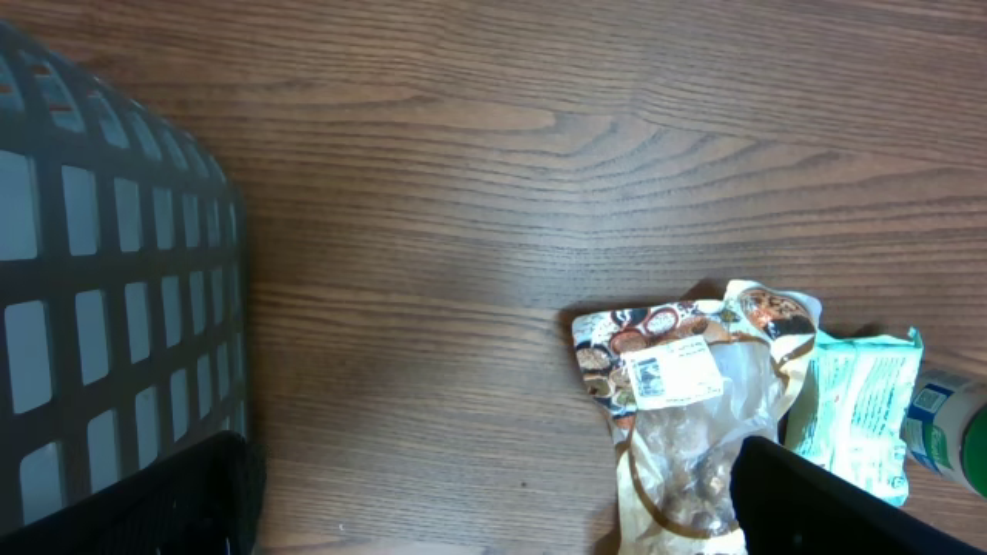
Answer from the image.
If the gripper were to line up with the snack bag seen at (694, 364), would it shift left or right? right
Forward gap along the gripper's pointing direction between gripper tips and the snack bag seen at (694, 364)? 16.6 centimetres
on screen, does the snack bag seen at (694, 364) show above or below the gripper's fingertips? above
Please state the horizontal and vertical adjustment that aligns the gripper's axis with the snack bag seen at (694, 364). right by 11.5 centimetres, down by 9.8 centimetres
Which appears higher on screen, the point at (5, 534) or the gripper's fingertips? the gripper's fingertips
